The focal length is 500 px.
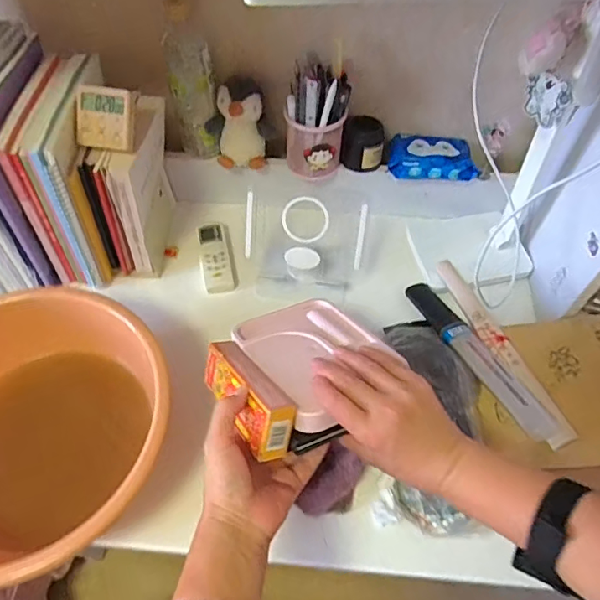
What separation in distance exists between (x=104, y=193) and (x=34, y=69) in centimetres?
17.1

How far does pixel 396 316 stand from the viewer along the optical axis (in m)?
0.724

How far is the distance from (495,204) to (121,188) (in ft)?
1.741

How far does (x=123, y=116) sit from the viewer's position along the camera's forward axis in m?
0.586

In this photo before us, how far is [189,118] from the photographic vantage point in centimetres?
72.1

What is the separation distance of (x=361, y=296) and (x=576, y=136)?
1.141 feet

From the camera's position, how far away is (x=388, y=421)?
411mm

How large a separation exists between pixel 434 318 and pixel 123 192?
0.441 metres

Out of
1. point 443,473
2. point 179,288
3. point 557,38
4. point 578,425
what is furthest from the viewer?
point 179,288

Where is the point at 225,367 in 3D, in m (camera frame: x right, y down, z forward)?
(-0.074, 0.066, 0.495)

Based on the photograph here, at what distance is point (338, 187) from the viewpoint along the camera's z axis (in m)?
0.771

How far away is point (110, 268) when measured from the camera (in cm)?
74.9

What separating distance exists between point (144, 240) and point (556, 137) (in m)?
0.544

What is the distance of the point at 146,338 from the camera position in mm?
577

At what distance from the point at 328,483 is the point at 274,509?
17.5 cm

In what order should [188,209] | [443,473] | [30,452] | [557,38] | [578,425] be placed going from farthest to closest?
1. [188,209]
2. [30,452]
3. [578,425]
4. [557,38]
5. [443,473]

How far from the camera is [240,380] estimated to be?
0.466 metres

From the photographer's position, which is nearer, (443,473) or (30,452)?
(443,473)

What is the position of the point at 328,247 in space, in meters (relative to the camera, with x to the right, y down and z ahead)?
(0.043, -0.080, 0.770)

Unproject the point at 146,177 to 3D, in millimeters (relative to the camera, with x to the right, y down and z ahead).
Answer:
(-201, -161, 661)

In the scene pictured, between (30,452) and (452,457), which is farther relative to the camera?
(30,452)

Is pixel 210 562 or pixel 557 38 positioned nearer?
pixel 210 562

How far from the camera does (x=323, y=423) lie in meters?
0.438
